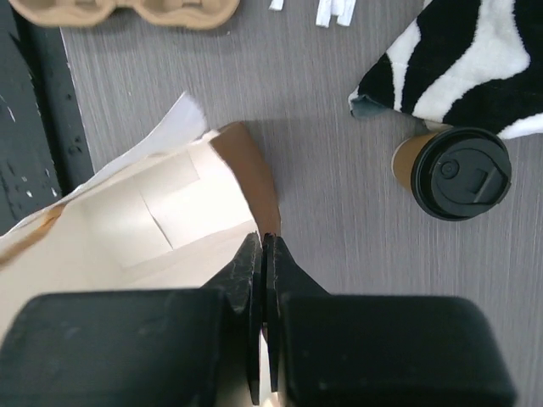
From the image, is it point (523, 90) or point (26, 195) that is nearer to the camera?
point (523, 90)

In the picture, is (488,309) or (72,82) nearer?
(72,82)

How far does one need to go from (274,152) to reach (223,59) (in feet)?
0.37

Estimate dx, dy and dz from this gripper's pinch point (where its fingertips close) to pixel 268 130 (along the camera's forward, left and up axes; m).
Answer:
(0.227, 0.002, 0.101)

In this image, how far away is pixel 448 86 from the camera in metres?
0.31

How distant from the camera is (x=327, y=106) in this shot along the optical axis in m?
0.37

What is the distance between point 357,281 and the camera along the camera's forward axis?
1.416 ft

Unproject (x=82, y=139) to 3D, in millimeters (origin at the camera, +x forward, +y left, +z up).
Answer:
(384, 221, 74)

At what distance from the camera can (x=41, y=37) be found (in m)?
0.35

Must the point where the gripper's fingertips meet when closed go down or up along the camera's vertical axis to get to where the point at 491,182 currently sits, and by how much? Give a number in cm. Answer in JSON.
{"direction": "up", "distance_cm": 3.6}

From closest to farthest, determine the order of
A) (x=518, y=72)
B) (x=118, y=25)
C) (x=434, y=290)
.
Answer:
(x=518, y=72), (x=118, y=25), (x=434, y=290)

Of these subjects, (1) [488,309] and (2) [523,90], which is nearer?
(2) [523,90]

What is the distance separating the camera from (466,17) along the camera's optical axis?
29.5 cm

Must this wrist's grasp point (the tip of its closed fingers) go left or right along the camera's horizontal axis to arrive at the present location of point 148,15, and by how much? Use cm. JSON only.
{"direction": "left", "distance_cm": 11.2}

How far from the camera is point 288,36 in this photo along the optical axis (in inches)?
13.86

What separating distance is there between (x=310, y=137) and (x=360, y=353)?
362 mm

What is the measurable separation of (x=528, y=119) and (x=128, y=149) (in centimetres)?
39.8

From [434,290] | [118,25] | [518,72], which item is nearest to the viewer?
[518,72]

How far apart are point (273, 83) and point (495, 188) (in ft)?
0.79

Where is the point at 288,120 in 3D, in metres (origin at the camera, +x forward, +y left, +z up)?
(0.375, -0.018, 0.093)

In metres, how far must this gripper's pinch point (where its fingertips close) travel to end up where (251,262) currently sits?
0.04

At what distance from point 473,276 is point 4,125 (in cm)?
59.4

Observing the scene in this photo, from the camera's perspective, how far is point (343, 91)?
1.212ft

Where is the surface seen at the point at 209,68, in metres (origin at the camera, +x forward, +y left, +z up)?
(0.356, 0.068, 0.145)

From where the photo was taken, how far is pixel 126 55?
0.35m

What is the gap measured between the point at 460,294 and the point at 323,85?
0.33 metres

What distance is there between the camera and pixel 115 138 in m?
0.37
